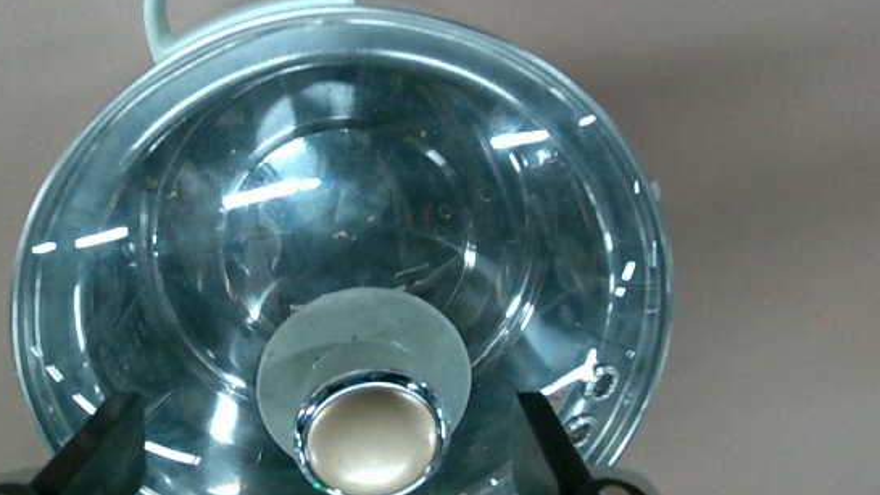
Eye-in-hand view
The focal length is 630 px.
### Tell me whether the jaws would still fall short of the lid located at x=316, y=150 once pushed 10 in along their axis. Format: JSON
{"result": false}

### How much do I need to move up or down, in my own frame, to center the gripper on the lid located at x=316, y=150? (Unit: inches) Format: JSON Use signs: + is down.
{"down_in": -2.3}

### What lateral offset separates the lid located at x=316, y=150 from the gripper's fingertips? (Unit: inches) Format: JSON Count right as positive.
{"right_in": -0.6}

